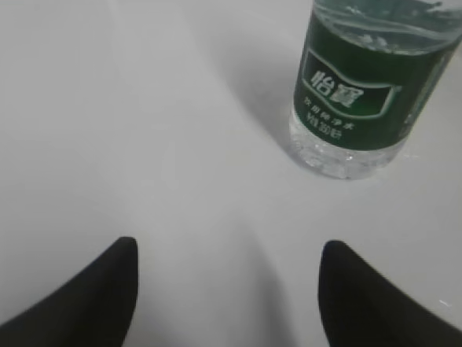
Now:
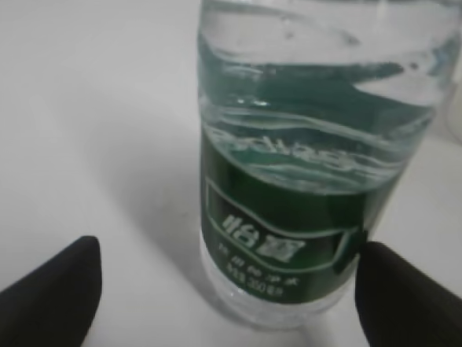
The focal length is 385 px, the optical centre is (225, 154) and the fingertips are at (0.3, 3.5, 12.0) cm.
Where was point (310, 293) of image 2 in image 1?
[361, 139]
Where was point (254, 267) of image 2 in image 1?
[325, 113]
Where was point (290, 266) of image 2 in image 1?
[350, 112]
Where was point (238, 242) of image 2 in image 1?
[319, 93]
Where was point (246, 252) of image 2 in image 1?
[323, 100]
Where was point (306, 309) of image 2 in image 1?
[358, 159]
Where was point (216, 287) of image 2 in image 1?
[295, 142]
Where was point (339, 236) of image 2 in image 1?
[387, 90]
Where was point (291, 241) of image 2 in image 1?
[354, 89]
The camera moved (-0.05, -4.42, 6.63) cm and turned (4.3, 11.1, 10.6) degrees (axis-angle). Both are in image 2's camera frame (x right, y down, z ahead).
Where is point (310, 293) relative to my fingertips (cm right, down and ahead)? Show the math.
In image 1: (361, 139)
Lens distortion: small
Without the rotation = (361, 139) rotated by (-4.3, -11.1, -10.6) degrees = (280, 151)
Shift in y = 151 - 293 = -142 px
Pixels from centre = 151 - 154 = -3 px
Depth = (focal length * move down - pixels from centre * move ahead) / shift = (385 * (-4.42) - (-3) * 6.63) / (-142) = (-1701.7 - (-19.89)) / (-142) = -1681.81 / (-142) = 11.8 cm
Right of the camera = (x - centre x) * depth / focal length = (310 - 225) * 11.8 / 385 = 2.6 cm
Down from the camera = (y - centre y) * depth / focal length = (293 - 154) * 11.8 / 385 = 4.3 cm
Offset = (right, down, depth) - fingertips = (2.6, 4.3, 11.8) - (0.3, 3.5, 12.0) = (2.3, 0.8, -0.2) cm
Is that point where the fingertips would close? maybe
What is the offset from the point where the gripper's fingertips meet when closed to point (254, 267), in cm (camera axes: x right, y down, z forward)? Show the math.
In image 1: (325, 113)
Lens distortion: small
Without the rotation = (325, 113) rotated by (-4.3, -11.1, -10.6) degrees = (242, 132)
Shift in y = 132 - 267 = -135 px
Pixels from centre = 132 - 154 = -22 px
Depth = (focal length * move down - pixels from centre * move ahead) / shift = (385 * (-4.42) - (-22) * 6.63) / (-135) = (-1701.7 - (-145.86)) / (-135) = -1555.84 / (-135) = 11.5 cm
Right of the camera = (x - centre x) * depth / focal length = (254 - 225) * 11.5 / 385 = 0.9 cm
Down from the camera = (y - centre y) * depth / focal length = (267 - 154) * 11.5 / 385 = 3.4 cm
Offset = (right, down, depth) - fingertips = (0.9, 3.4, 11.5) - (0.3, 3.5, 12.0) = (0.6, -0.1, -0.5) cm
Is that point where the fingertips would close? yes
